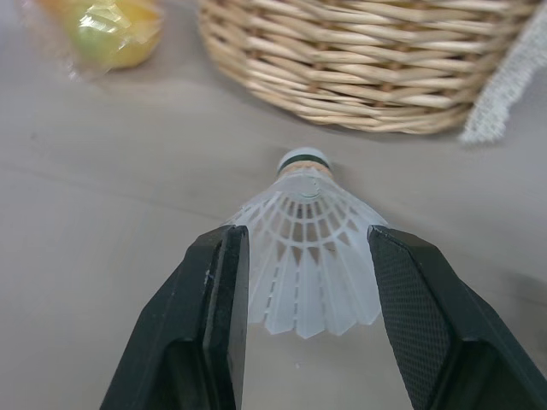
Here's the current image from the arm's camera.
Camera-to-point column 222, row 395 range?
(1) 1.6 cm
(2) 12.2 cm
(3) 6.1 cm
(4) 3.1 cm
3
between point column 302, row 251 and point column 109, row 34 which is further from camera
(1) point column 109, row 34
(2) point column 302, row 251
1
Checking: how far is point column 109, row 34 from the shuttlecock near column 304, row 269?
(1) 36.6 cm
(2) 75.8 cm
(3) 17.7 cm
(4) 156.8 cm
3
